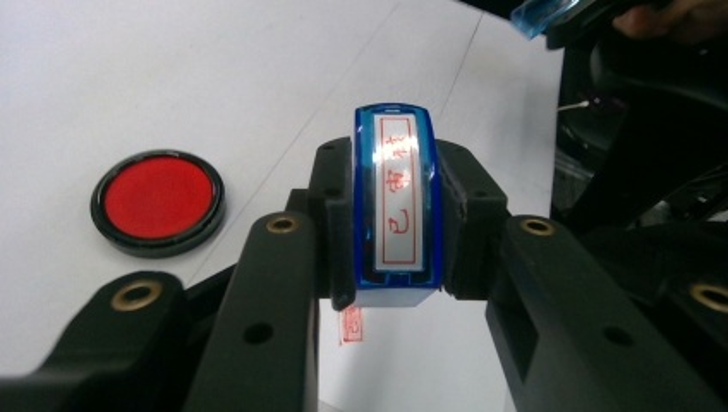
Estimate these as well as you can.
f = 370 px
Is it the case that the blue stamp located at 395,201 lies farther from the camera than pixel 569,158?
No
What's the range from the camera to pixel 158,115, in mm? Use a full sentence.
The range from the camera to pixel 158,115 is 257 millimetres.
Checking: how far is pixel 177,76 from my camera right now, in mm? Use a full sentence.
The depth of pixel 177,76 is 282 millimetres.
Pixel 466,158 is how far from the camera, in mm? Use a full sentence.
From the lens, pixel 466,158 is about 106 millimetres away.
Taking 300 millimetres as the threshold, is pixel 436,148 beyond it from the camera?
No
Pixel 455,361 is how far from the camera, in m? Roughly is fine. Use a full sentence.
The z-distance from the camera to pixel 455,361 is 0.21 metres.
